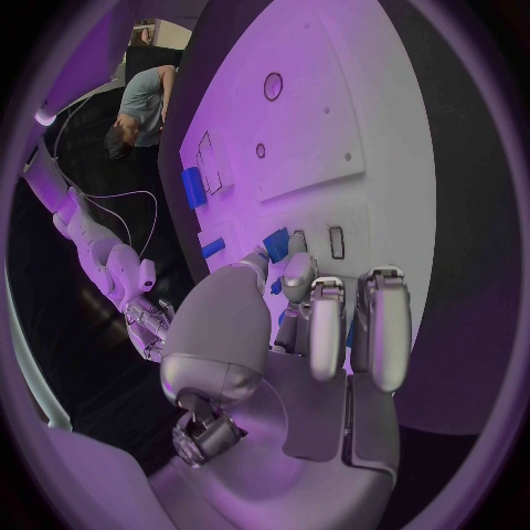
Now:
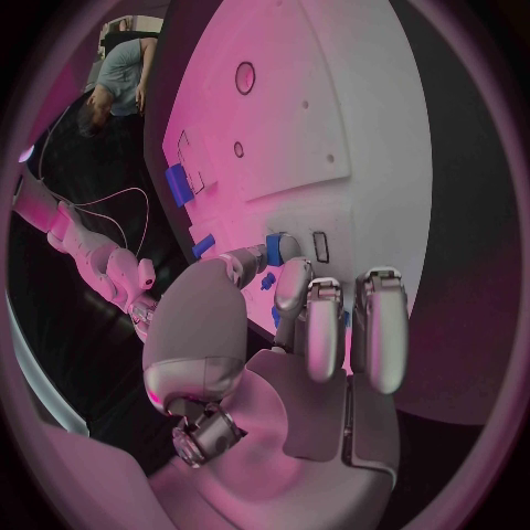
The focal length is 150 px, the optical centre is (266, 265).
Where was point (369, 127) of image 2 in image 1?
[380, 131]
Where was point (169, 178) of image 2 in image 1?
[185, 179]
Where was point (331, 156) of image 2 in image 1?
[349, 154]
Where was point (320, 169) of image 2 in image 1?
[338, 166]
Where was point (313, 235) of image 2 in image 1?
[329, 231]
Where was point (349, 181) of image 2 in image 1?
[364, 178]
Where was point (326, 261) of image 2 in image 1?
[341, 257]
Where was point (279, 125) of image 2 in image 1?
[302, 128]
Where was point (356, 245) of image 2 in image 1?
[370, 240]
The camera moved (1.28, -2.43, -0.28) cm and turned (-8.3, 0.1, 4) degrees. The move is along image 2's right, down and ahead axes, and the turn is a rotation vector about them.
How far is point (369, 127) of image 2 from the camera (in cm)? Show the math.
Same point in image 1: (380, 131)
Lens distortion: too large to triangulate
Estimated depth ≈ 6.0 cm
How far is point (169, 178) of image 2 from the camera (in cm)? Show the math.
Same point in image 1: (185, 179)
Lens distortion: too large to triangulate
Estimated depth ≈ 21.1 cm
